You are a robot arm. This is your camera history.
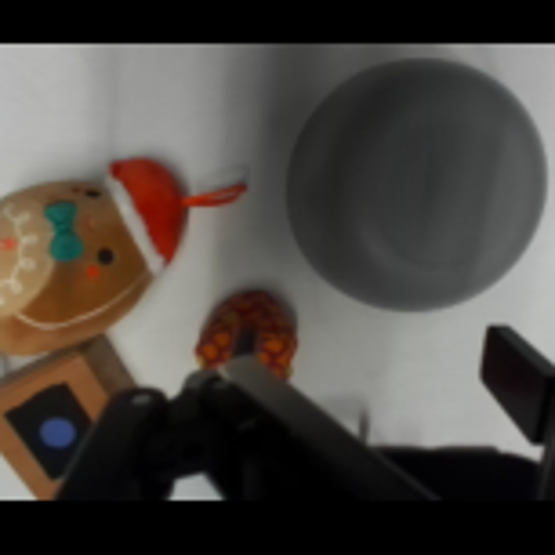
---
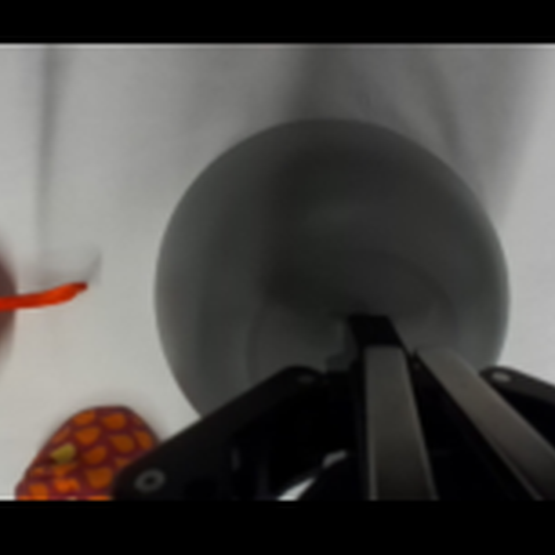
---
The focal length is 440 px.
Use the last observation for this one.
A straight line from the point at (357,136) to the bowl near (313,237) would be 5.0 cm long.
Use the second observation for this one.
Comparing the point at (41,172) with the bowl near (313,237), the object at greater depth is the point at (41,172).
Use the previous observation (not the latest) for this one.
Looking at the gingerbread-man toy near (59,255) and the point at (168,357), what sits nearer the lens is the gingerbread-man toy near (59,255).
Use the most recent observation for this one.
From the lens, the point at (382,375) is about 10.4 cm away.
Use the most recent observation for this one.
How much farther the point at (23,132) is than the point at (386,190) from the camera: 3.2 cm.
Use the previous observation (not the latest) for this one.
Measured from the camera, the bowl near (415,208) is 25.6 cm away.
